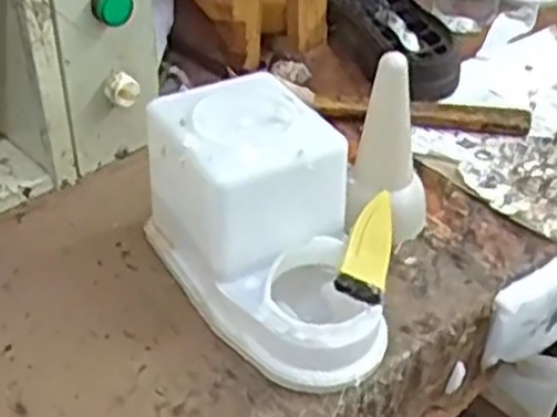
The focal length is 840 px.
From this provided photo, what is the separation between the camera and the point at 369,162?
0.62m

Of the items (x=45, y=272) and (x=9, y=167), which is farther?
(x=9, y=167)

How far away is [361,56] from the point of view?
33.26 inches

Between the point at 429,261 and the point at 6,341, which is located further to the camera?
the point at 429,261

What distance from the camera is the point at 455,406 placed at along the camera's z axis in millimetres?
651

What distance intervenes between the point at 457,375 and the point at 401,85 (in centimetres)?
21.0

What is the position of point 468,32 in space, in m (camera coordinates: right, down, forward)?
(0.204, -0.189, 0.900)

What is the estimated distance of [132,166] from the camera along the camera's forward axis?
2.305ft

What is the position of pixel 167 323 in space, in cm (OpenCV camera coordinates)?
(-7.4, 7.7, 56.5)

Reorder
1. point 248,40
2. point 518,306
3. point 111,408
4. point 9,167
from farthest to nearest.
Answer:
point 248,40
point 9,167
point 518,306
point 111,408

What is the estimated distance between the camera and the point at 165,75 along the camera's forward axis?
2.716 ft

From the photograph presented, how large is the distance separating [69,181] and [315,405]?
294mm

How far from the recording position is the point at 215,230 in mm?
530

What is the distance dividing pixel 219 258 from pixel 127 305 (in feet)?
0.27

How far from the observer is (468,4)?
35.58 inches

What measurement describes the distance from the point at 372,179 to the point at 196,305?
163 millimetres

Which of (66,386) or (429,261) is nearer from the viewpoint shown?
(66,386)

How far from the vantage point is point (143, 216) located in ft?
2.11

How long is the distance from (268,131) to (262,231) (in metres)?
0.07

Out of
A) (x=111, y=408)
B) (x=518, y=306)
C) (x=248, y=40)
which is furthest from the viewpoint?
(x=248, y=40)

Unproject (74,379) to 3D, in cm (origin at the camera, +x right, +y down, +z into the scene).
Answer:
(-12.6, 10.6, 52.4)

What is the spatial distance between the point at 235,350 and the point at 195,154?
0.424 ft

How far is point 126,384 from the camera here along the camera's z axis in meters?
0.52
